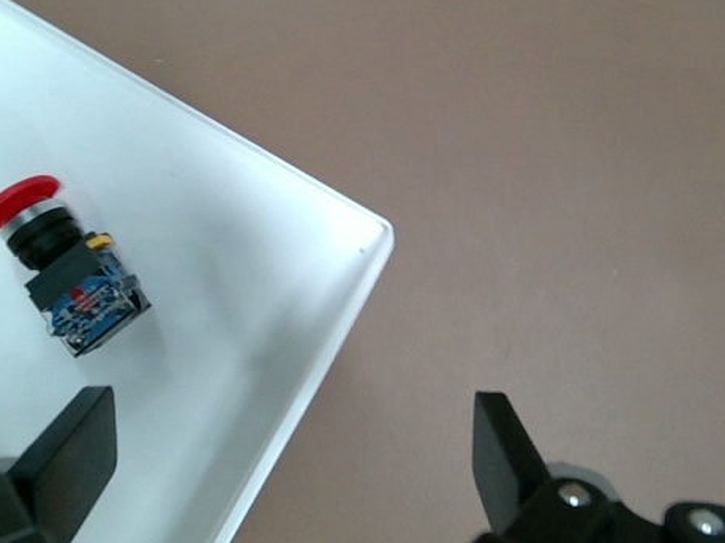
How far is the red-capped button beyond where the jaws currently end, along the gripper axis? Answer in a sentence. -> The fingertips would draw level with the red-capped button after a forward move of 11.6 centimetres.
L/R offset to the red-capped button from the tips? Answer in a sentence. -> The left-right offset of the red-capped button with respect to the end effector is 12.8 centimetres to the left.
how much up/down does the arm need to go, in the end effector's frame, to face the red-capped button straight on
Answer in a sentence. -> In the end effector frame, the vertical misalignment between the approach axis and the red-capped button is 4.4 centimetres up.
